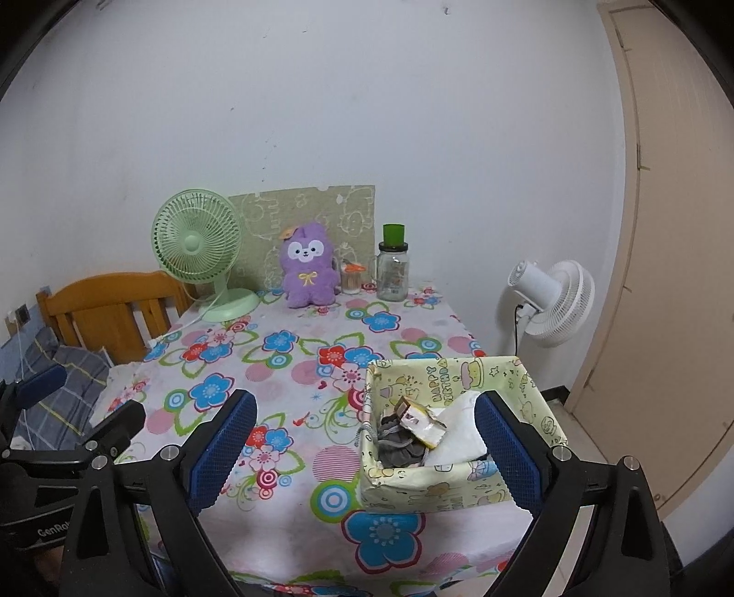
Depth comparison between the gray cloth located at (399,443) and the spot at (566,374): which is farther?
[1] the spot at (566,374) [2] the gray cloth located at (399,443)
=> [1]
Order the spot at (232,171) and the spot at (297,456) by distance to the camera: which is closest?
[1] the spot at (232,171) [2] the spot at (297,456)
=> [2]
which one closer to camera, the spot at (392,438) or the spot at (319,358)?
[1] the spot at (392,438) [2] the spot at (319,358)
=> [1]
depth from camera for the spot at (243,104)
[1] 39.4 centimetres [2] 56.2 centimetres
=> [2]
